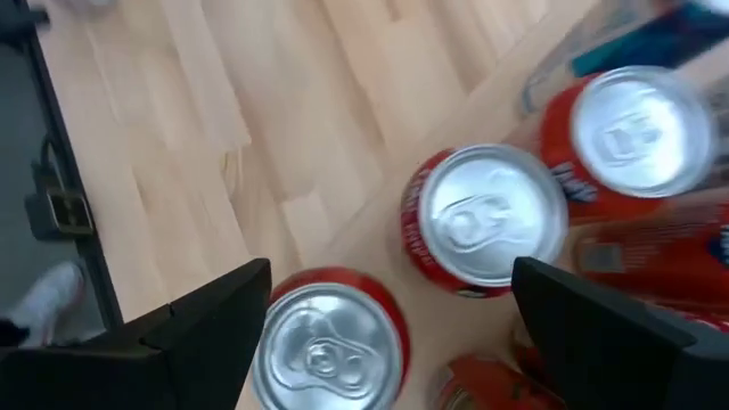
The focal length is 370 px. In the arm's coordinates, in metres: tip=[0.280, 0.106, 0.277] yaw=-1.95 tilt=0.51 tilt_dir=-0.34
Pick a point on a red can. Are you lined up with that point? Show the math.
Red can: at (658, 256)
Where the gripper would land: (377, 266)
Gap right in the image ≈ 0.137 m
Gap up in the image ≈ 0.005 m
Image right, in the arm's axes = (cos(yaw), sin(yaw)) = (cos(-1.95), sin(-1.95)) = (-0.370, -0.929)
Image up, in the arm's axes = (-sin(yaw), cos(yaw)) = (0.929, -0.370)
Move = gap right * image right + gap up * image up = 0.137 * (-0.370, -0.929) + 0.005 * (0.929, -0.370) = (-0.046, -0.129) m
New position = tip + move = (0.280, 0.106) + (-0.046, -0.129) = (0.234, -0.023) m
Distance to move = sqrt((-0.046)^2 + (-0.129)^2) = 0.137 m
Lined up (within 0.02 m)? 0.137 >= 0.02, so no
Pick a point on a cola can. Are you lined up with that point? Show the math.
Cola can: at (629, 136)
Where the gripper would land: (377, 266)
Gap right in the image ≈ 0.095 m
Gap up in the image ≈ 0.052 m
Image right, in the arm's axes = (cos(yaw), sin(yaw)) = (cos(-1.95), sin(-1.95)) = (-0.370, -0.929)
Image up, in the arm's axes = (-sin(yaw), cos(yaw)) = (0.929, -0.370)
Move = gap right * image right + gap up * image up = 0.095 * (-0.370, -0.929) + 0.052 * (0.929, -0.370) = (0.013, -0.107) m
New position = tip + move = (0.280, 0.106) + (0.013, -0.107) = (0.293, -0.001) m
Distance to move = sqrt(0.013^2 + (-0.107)^2) = 0.108 m
Lined up (within 0.02 m)? 0.108 >= 0.02, so no
